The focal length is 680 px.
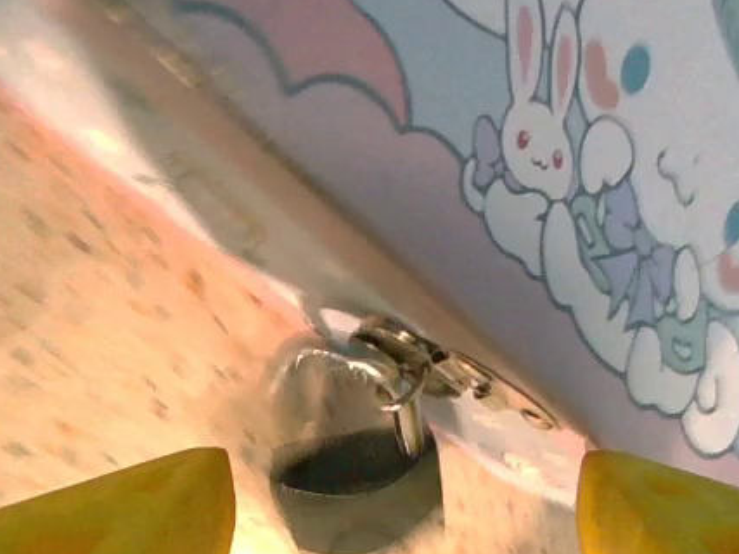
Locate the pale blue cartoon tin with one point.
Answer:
[656,120]

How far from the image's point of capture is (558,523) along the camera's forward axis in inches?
7.90

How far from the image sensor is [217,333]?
0.138 metres

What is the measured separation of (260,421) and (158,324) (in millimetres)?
31

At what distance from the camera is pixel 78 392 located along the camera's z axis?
124 millimetres

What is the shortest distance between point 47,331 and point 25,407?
1.3 cm

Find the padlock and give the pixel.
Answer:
(353, 480)

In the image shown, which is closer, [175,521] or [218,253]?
[175,521]

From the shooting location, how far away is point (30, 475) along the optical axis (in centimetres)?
12.0

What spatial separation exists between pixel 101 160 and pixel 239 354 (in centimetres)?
4.7

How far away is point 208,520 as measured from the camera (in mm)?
86

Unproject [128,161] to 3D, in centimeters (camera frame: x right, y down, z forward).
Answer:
(-4.4, -2.1, 12.4)

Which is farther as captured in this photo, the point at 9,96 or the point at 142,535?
the point at 9,96

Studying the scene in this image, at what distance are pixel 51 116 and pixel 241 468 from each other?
7.8cm

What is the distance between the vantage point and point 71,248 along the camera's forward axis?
0.122 meters

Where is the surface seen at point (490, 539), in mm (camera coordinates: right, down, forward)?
(33, 71, 185)

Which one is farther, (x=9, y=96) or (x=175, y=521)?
(x=9, y=96)

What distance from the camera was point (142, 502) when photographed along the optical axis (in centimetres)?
7.6

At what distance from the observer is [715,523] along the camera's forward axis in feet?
0.229
